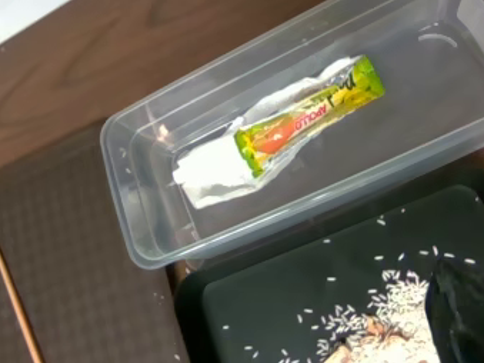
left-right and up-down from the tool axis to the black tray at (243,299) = 4 cm to the right, 24 cm down
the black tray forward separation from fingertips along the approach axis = 24 cm
